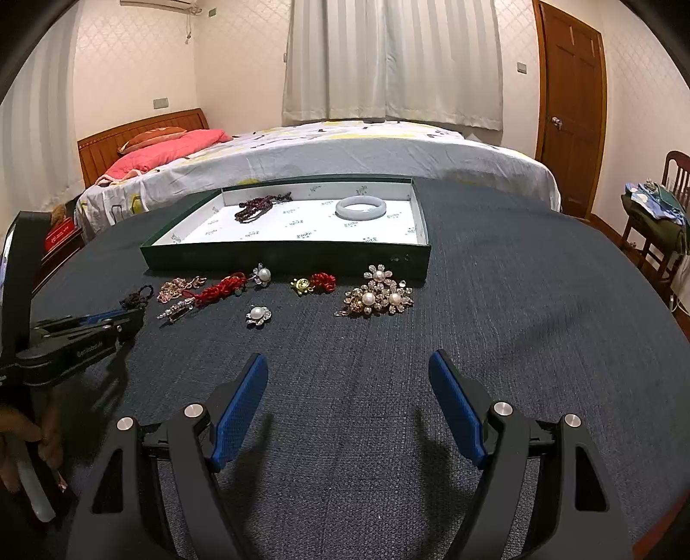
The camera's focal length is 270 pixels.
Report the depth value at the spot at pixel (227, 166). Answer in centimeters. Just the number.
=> 64.6
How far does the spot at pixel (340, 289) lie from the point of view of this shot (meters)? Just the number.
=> 0.220
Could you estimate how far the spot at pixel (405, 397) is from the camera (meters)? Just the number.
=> 0.139
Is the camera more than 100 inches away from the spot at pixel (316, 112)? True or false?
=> False.
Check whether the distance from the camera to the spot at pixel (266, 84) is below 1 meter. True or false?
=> False.
